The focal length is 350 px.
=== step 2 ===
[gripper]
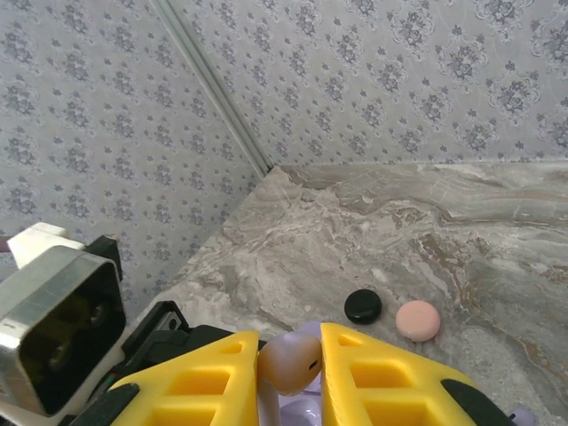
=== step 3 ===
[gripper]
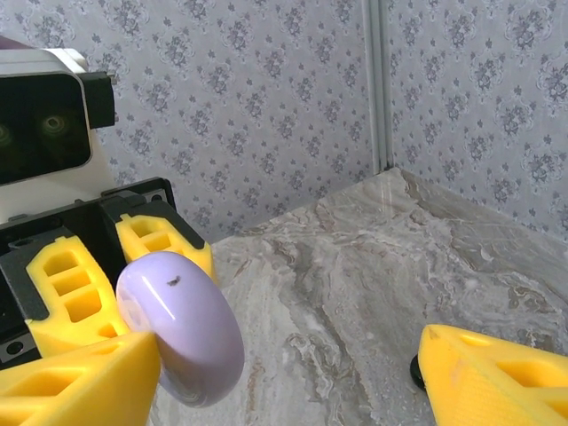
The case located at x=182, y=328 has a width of 2.0 centimeters.
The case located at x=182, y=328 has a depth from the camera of 8.8 centimeters.
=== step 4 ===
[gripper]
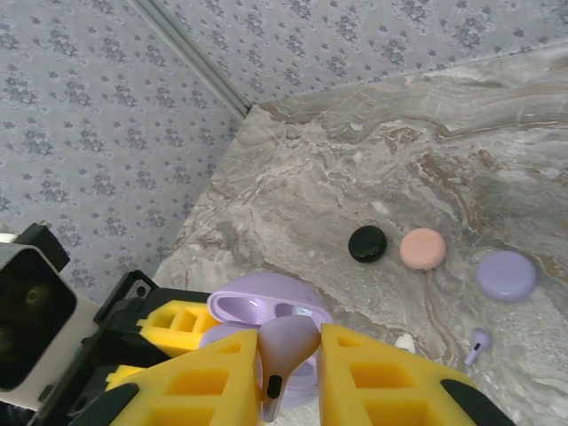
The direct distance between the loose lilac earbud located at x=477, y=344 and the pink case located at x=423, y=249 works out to 10.7 centimeters.
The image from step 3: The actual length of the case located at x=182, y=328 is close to 4.6 centimeters.
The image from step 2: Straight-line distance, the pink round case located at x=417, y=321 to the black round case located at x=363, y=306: 7.1 centimeters.
